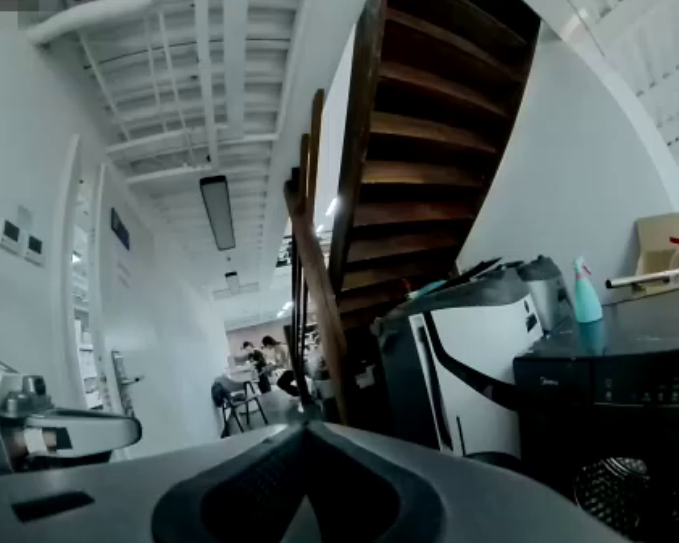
Going straight from the surface at (318, 360) to the surface at (447, 345) covers 1.4 metres.
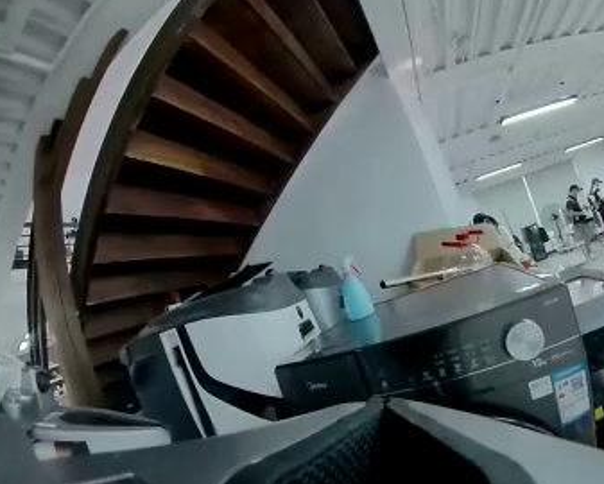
Going straight from the surface at (531, 237) to the surface at (554, 183) covers 1.4 metres.
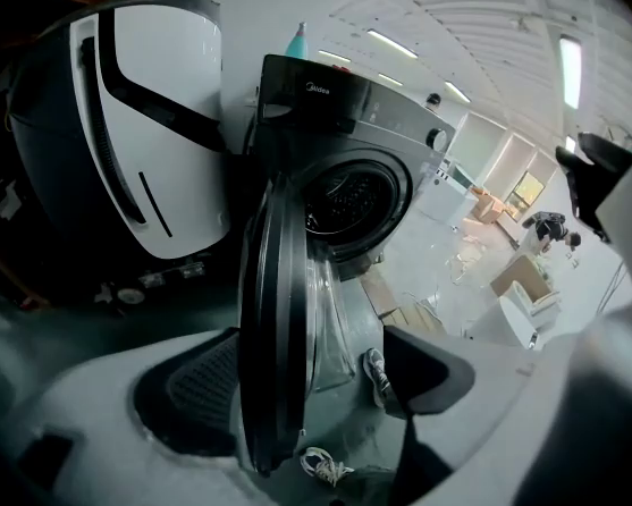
Going straight from the surface at (421, 217) to the surface at (403, 239) covers 1.0 metres.
